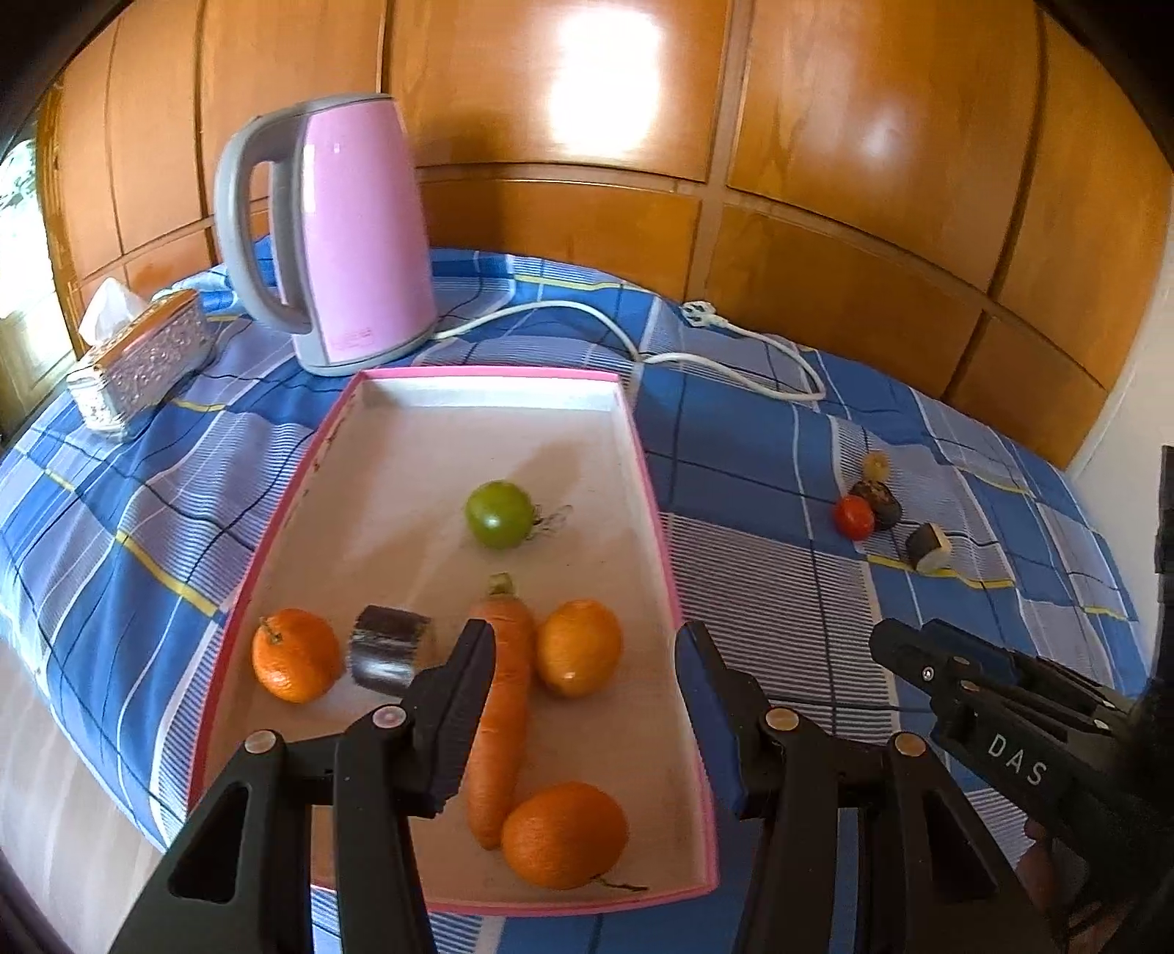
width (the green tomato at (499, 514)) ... 3 centimetres.
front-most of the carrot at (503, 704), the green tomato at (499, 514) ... The carrot.
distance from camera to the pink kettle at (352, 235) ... 26 centimetres.
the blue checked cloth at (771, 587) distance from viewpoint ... 23 centimetres.
